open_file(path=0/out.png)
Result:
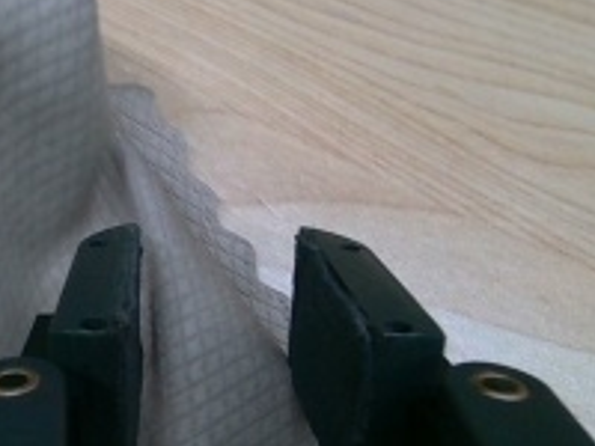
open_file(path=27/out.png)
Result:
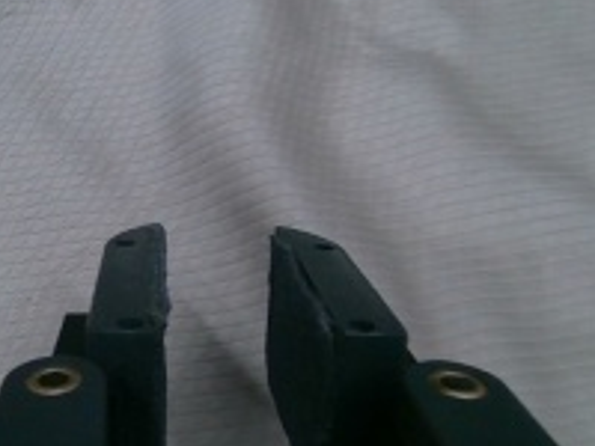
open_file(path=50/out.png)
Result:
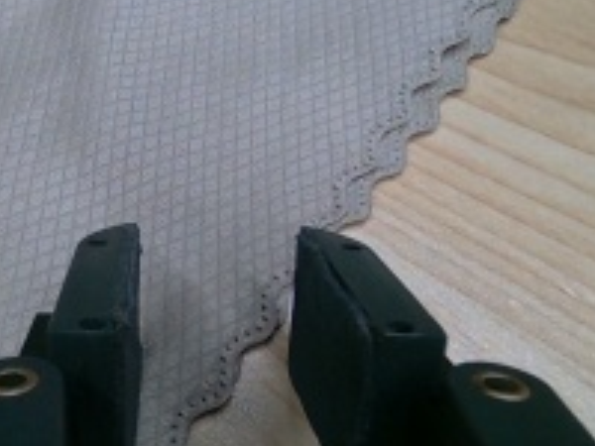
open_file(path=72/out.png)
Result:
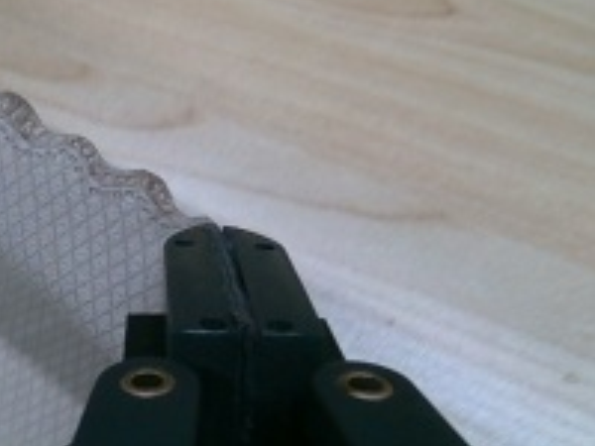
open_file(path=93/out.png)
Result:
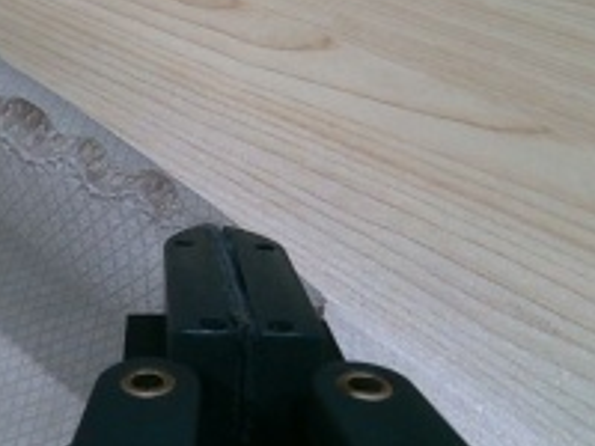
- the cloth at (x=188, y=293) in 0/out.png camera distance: 0.10 m
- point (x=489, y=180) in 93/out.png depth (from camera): 0.18 m
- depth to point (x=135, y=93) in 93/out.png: 0.19 m
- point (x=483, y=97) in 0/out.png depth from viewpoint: 0.16 m
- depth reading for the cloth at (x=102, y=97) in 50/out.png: 0.13 m
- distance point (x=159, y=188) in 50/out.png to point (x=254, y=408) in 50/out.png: 0.05 m
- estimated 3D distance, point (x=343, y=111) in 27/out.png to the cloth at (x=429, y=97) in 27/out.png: 0.02 m
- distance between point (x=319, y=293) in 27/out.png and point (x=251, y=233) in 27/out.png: 0.05 m
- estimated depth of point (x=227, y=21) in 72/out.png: 0.18 m
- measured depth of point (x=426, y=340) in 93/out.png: 0.16 m
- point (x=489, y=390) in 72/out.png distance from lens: 0.14 m
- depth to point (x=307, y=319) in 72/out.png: 0.08 m
